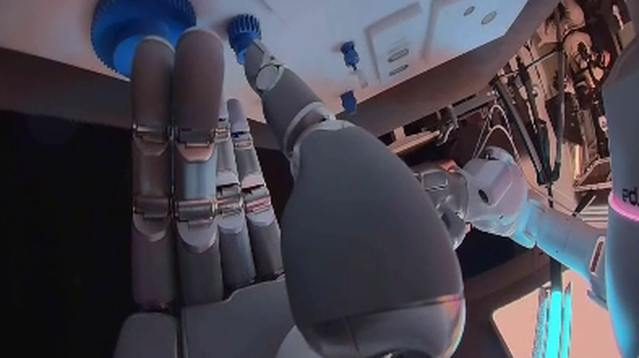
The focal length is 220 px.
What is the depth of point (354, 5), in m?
0.14
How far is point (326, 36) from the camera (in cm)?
16.8
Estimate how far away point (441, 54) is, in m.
0.24
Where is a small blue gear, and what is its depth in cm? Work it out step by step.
Pixel: (242, 29)
Opposite edges: (232, 47), (253, 18)
Apparent span = sqrt((253 - 232)^2 + (47 - 18)^2) = 36 px
Physical span ≈ 2.0 cm
Distance = focal length * physical span / apparent span = 220 * 2.0 / 36 = 12.2 cm
